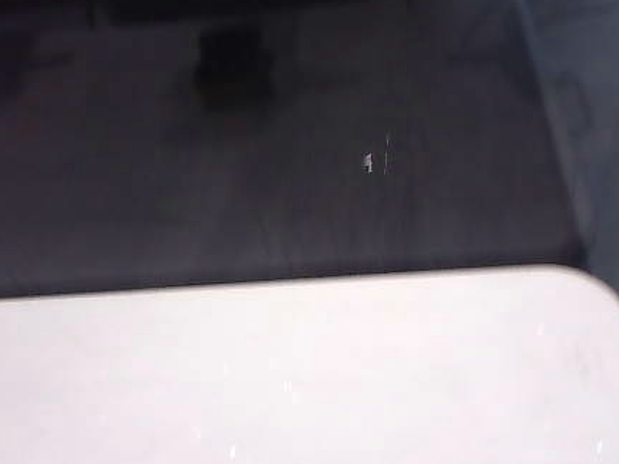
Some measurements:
### Compute the norm of the vector from the spot at (x=390, y=345) to the spot at (x=10, y=43). (Unit: centimeters) Round it. Write numbers in words.
twenty-nine centimetres

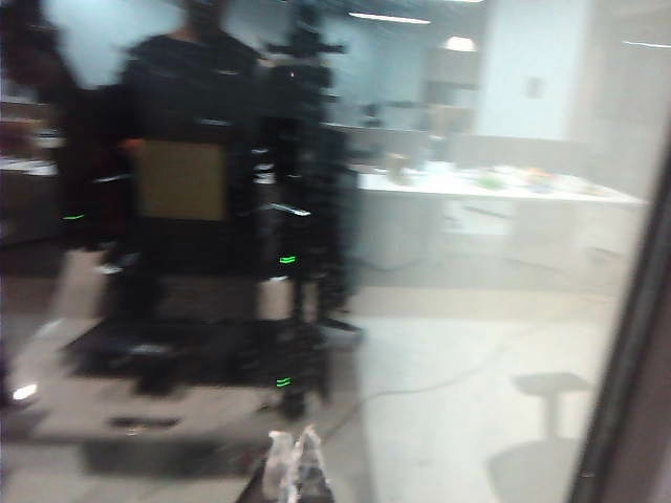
### Compute the norm of the vector from the spot at (x=90, y=383) to the spot at (x=201, y=423). (Unit: centimeters) Round it. Write numbers in words.
thirty centimetres

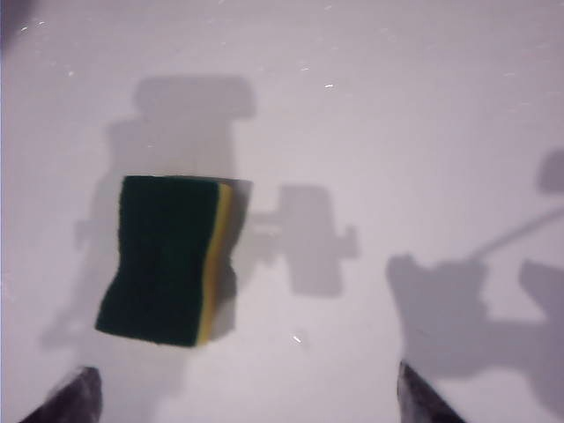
### Compute the norm of the vector from the spot at (x=383, y=360) to the spot at (x=442, y=389). (Unit: centimeters) Round it. Write numbers in words.
three centimetres

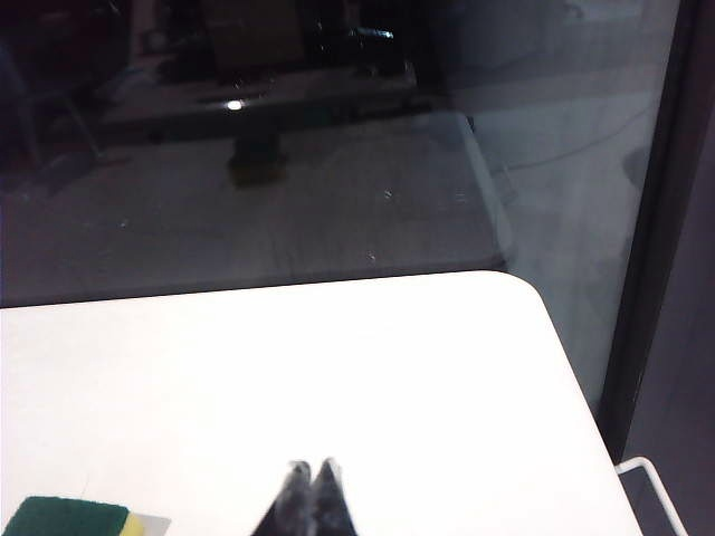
### Compute the norm of the vector from the spot at (x=446, y=499) to the spot at (x=547, y=54). (Unit: centimeters) Round it. Write numbers in words.
thirty-four centimetres

